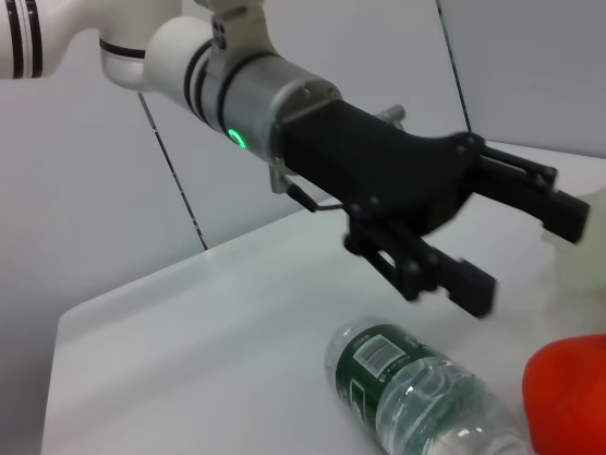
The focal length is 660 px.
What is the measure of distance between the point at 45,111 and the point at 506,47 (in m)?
0.543

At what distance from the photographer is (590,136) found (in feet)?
2.328

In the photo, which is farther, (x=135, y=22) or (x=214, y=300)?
(x=214, y=300)

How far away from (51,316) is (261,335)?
0.366 m

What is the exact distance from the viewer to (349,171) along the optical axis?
1.059 feet

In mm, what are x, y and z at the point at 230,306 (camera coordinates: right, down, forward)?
(-73, 79, 663)

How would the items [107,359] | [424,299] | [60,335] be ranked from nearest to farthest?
[424,299], [107,359], [60,335]

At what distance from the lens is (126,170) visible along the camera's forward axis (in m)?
0.817

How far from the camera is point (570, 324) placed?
17.25 inches

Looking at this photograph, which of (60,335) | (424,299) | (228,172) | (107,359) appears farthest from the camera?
(228,172)

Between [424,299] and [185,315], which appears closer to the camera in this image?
[424,299]

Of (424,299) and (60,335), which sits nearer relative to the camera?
(424,299)

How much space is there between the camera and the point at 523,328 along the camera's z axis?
45.1 cm

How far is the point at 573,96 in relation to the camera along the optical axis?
709 millimetres

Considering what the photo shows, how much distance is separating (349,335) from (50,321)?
54.4cm

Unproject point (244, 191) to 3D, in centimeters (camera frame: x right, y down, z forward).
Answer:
(-7.7, -4.8, 87.9)

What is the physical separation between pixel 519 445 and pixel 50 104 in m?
0.660

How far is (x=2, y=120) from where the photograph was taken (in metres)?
0.758

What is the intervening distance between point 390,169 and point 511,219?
1.141ft

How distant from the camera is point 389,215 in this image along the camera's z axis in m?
0.307

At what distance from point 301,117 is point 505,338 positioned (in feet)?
0.702

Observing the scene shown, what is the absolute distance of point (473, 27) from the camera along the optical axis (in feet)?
2.751

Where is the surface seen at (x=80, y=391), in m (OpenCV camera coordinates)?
(-0.197, 0.145, 0.592)
